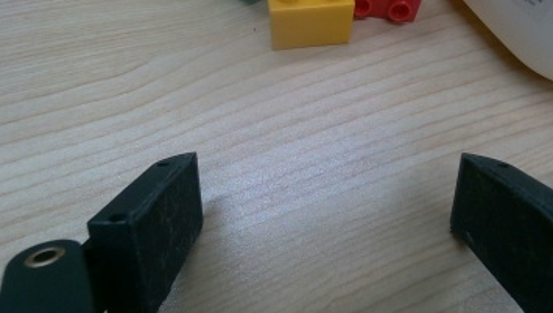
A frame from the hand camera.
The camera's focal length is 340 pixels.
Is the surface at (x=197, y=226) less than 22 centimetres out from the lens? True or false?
True

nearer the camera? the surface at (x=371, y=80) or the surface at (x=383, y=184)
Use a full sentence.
Comparing how far the surface at (x=371, y=80) and the surface at (x=383, y=184) are from the camera, the nearer is the surface at (x=383, y=184).

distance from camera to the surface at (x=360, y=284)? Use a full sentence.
The picture puts the surface at (x=360, y=284) at a depth of 9.3 centimetres.

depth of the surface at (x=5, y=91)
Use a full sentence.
From where the picture was taken, the surface at (x=5, y=91) is about 13.3 centimetres away.

